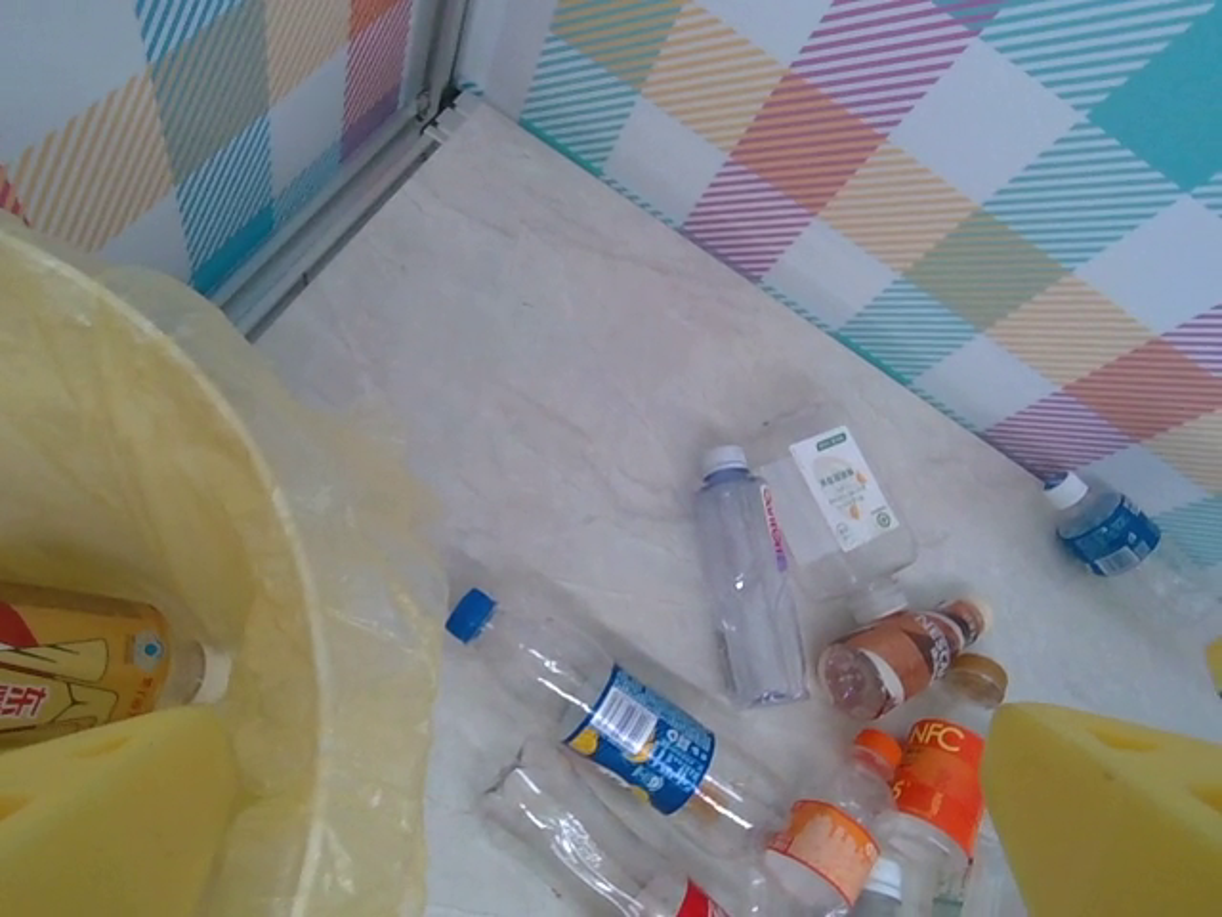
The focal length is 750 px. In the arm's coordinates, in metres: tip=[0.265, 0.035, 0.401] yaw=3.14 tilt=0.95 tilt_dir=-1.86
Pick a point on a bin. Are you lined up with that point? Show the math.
Bin: at (172, 482)
Going straight down, the gripper lands at: (352, 802)
Error right in the image ≈ -0.085 m
Error up in the image ≈ 0.090 m
Image right, in the arm's axes = (cos(yaw), sin(yaw)) = (cos(3.14), sin(3.14)) = (-1.000, 0.002)
Image up, in the arm's axes = (-sin(yaw), cos(yaw)) = (-0.002, -1.000)
Move = error right * image right + error up * image up = -0.085 * (-1.000, 0.002) + 0.090 * (-0.002, -1.000) = (0.085, -0.090) m
Goal = tip + move = (0.265, 0.035) + (0.085, -0.090) = (0.350, -0.055) m
Distance to move = sqrt(0.085^2 + (-0.090)^2) = 0.124 m
Lined up (within 0.02 m)? 0.124 >= 0.02, so no
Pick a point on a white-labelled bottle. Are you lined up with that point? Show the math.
White-labelled bottle: at (745, 562)
Going straight down, the gripper lands at: (352, 802)
Error right in the image ≈ 0.232 m
Error up in the image ≈ 0.146 m
Image right, in the arm's axes = (cos(yaw), sin(yaw)) = (cos(3.14), sin(3.14)) = (-1.000, 0.002)
Image up, in the arm's axes = (-sin(yaw), cos(yaw)) = (-0.002, -1.000)
Move = error right * image right + error up * image up = 0.232 * (-1.000, 0.002) + 0.146 * (-0.002, -1.000) = (-0.232, -0.146) m
Goal = tip + move = (0.265, 0.035) + (-0.232, -0.146) = (0.033, -0.111) m
Distance to move = sqrt((-0.232)^2 + (-0.146)^2) = 0.274 m
Lined up (within 0.02 m)? 0.274 >= 0.02, so no
